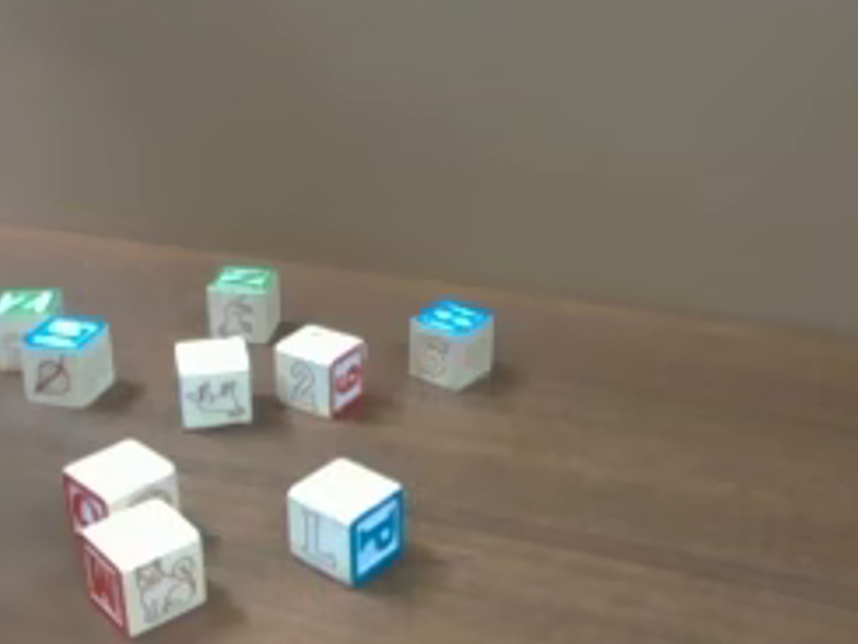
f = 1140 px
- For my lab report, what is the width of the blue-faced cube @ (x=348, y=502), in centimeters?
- 4.4 cm.
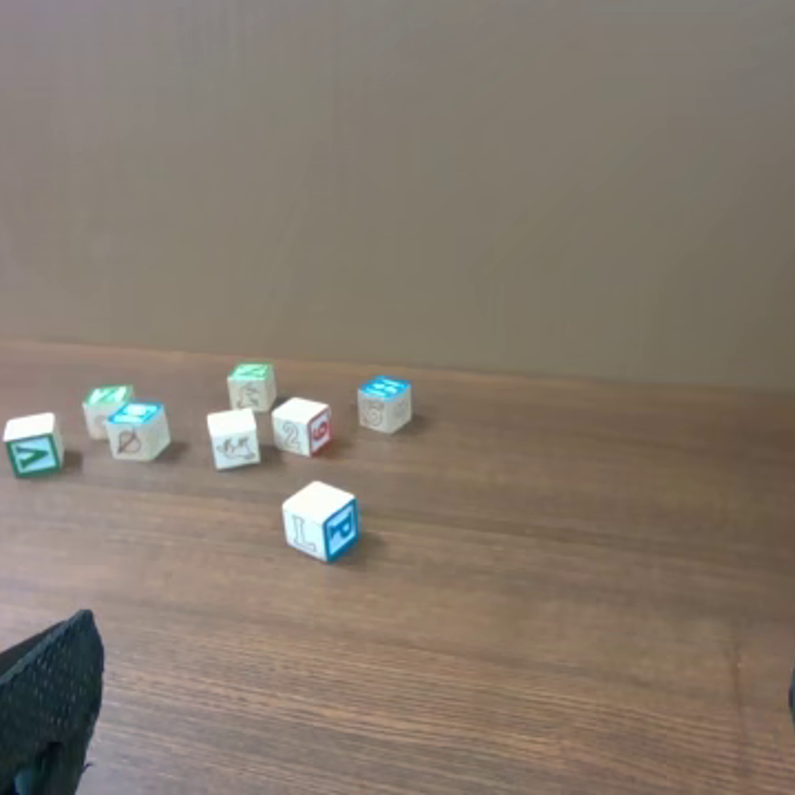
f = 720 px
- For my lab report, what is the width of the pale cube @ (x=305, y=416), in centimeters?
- 3.9 cm.
